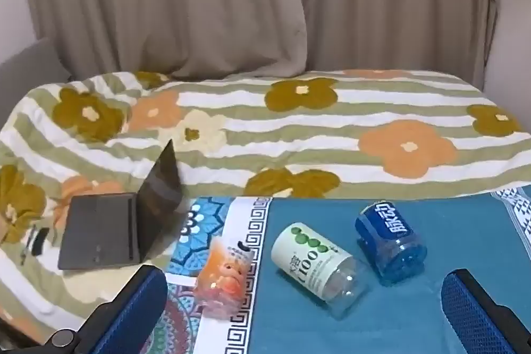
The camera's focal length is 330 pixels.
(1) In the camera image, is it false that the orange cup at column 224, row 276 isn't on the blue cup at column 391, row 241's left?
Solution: yes
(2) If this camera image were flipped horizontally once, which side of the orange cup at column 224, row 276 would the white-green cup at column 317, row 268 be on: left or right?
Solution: left
